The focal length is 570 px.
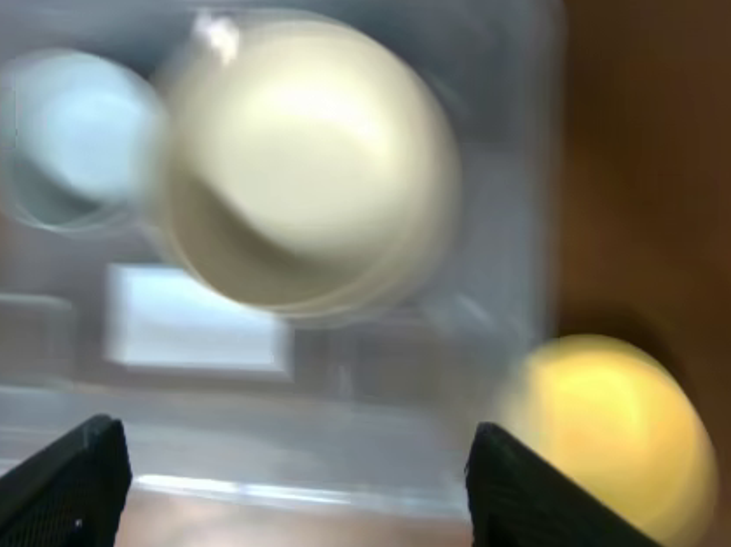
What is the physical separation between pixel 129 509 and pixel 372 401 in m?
0.192

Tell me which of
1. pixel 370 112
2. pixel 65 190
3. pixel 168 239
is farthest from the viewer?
pixel 65 190

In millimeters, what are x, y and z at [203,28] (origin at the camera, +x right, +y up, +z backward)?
(-95, 144, -318)

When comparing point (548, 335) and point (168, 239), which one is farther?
point (548, 335)

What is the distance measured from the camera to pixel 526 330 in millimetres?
280

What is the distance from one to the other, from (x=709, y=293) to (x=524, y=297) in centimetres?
20.8

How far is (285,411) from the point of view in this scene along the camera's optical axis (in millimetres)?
400

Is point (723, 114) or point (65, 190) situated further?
point (723, 114)

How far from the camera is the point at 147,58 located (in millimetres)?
354

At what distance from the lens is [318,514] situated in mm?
398

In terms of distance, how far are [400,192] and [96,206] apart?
0.223 m

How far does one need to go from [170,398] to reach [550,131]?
333mm

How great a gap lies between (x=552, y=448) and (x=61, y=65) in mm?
421

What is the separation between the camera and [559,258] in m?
0.415

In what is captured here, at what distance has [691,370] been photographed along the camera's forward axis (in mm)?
415

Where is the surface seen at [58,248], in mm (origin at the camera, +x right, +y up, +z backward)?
(-231, 19, -399)

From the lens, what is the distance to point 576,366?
40.9 cm

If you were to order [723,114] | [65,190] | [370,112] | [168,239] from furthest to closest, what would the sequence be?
[723,114], [65,190], [370,112], [168,239]

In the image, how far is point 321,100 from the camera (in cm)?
35.7

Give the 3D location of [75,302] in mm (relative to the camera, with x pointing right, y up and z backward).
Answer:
(-215, -22, -397)

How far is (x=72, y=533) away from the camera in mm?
73

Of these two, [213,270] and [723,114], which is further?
[723,114]

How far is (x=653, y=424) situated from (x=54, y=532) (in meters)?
0.417
